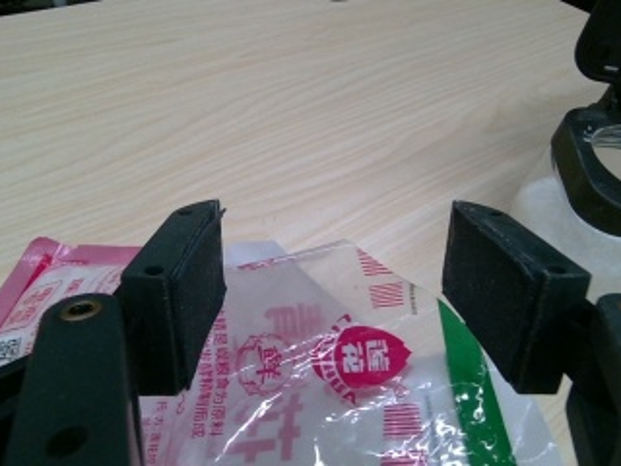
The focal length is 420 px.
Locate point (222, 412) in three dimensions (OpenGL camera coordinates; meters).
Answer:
(-0.028, -0.056, -0.131)

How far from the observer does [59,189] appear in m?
0.258

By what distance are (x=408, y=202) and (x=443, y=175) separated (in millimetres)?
41

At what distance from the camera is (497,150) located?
0.316m

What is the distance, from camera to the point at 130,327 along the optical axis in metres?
0.072

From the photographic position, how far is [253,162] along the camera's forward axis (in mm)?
287

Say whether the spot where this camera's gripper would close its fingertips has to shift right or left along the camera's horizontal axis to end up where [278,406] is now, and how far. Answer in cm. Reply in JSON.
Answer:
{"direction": "left", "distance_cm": 1.9}

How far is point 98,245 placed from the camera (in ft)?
0.747

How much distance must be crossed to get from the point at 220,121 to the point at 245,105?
0.091 feet

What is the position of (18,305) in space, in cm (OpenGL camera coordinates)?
(-14.0, -3.5, -20.0)

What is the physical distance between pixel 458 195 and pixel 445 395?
184mm

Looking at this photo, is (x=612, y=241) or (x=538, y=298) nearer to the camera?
(x=538, y=298)

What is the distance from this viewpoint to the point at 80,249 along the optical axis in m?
0.217

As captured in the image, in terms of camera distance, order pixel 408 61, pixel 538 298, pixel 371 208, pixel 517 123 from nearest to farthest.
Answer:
pixel 538 298, pixel 371 208, pixel 517 123, pixel 408 61

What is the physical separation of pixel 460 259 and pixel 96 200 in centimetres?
22.8

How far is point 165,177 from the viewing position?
271 millimetres

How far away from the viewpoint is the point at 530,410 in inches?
4.56

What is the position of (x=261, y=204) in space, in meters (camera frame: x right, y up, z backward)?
(-0.031, 0.018, -0.262)

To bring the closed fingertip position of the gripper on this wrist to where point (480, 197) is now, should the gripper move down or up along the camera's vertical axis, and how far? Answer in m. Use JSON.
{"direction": "up", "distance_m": 0.026}

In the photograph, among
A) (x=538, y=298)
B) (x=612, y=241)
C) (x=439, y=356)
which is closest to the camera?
(x=538, y=298)

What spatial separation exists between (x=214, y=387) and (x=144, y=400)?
0.025m

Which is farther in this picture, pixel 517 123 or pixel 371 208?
pixel 517 123

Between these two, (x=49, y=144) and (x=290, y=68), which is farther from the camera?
(x=290, y=68)

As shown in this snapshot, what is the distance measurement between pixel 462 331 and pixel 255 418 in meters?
0.069

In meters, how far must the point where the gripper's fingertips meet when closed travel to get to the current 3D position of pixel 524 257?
0.046

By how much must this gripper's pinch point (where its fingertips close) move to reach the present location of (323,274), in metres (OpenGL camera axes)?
(-0.005, -0.012, -0.027)

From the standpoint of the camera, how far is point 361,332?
13.5 centimetres
